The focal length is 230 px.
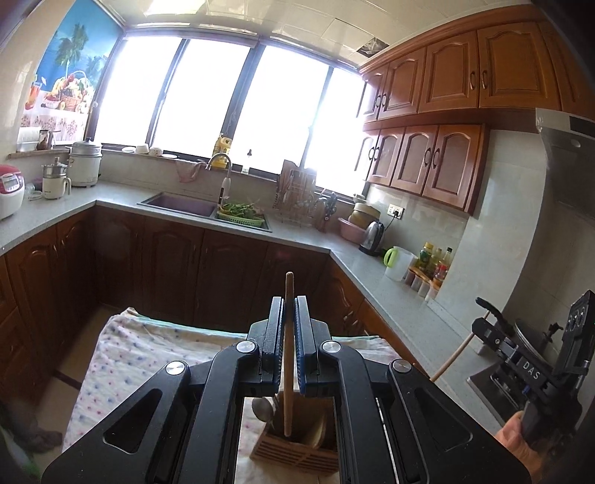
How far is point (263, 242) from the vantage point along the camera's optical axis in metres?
1.237

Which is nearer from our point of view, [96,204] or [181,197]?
[96,204]

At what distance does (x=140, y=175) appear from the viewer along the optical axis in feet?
4.766

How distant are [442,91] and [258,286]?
1.487 metres

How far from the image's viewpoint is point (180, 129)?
5.191 feet

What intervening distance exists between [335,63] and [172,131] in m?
1.536

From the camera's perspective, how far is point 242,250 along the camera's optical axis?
1.233 metres

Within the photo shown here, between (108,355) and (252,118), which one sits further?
(252,118)

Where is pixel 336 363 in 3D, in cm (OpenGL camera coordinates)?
(1.7, -4.0, -6.9)

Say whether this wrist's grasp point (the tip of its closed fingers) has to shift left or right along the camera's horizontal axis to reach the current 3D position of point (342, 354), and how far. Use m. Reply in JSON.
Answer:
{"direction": "right", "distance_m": 0.020}

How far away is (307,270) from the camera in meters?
1.342

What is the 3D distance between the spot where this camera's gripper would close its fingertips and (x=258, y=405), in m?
0.164

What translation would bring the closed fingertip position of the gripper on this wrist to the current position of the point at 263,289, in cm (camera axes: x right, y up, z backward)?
(-13.8, -23.5, -121.3)

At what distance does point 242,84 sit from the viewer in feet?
5.029

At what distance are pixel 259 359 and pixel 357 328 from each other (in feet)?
3.093

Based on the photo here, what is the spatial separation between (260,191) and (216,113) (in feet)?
2.558

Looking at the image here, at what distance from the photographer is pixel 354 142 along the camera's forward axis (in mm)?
1784

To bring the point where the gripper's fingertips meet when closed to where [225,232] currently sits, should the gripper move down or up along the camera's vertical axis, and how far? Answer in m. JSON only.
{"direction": "up", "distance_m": 0.097}

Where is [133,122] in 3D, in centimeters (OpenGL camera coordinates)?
(-131.1, 104.2, -143.8)

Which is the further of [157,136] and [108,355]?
[157,136]

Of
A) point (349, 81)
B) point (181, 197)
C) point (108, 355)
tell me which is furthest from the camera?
point (349, 81)

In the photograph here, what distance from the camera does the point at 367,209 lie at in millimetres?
1596

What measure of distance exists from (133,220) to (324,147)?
1584mm

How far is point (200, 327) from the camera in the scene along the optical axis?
1362 millimetres

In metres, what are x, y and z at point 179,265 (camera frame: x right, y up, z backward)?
(-0.600, -0.117, -1.194)

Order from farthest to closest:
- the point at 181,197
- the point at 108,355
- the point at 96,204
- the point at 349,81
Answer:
the point at 349,81 > the point at 181,197 > the point at 96,204 > the point at 108,355

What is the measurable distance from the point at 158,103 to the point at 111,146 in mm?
554
